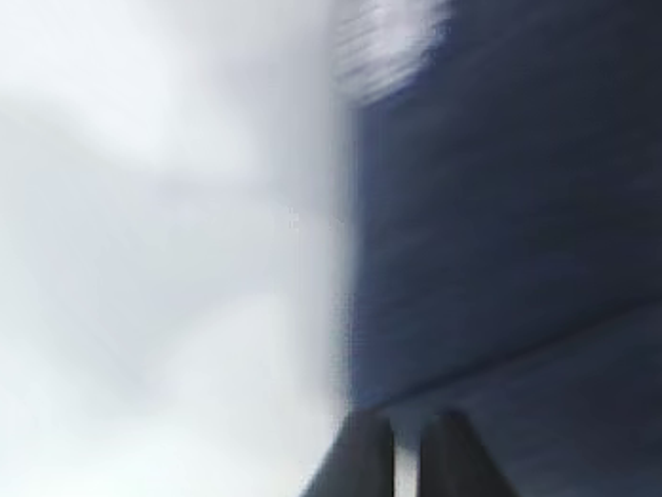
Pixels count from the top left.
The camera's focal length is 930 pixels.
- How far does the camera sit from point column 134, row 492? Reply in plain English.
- Along the camera's viewing axis, point column 134, row 492 is 20.8cm out.
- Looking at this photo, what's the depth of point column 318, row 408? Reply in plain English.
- The distance from the camera to point column 318, row 408 comes out to 21.9cm.
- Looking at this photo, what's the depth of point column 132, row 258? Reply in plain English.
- From the lens, point column 132, row 258 is about 22.2cm away.
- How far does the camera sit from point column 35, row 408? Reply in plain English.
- Point column 35, row 408 lies at roughly 21.0cm from the camera.
